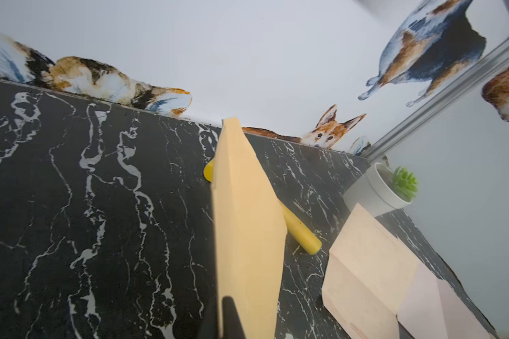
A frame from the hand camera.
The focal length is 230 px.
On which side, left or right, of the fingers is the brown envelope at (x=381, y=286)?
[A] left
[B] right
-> [B] right
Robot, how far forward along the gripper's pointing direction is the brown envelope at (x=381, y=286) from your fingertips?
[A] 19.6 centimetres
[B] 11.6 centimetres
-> [A] 19.6 centimetres
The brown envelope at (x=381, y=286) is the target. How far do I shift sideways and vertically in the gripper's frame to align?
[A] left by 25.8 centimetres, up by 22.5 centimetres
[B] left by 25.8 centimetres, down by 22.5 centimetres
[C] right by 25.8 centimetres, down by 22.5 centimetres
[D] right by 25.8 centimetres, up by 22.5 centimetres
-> [C] right by 25.8 centimetres, down by 22.5 centimetres
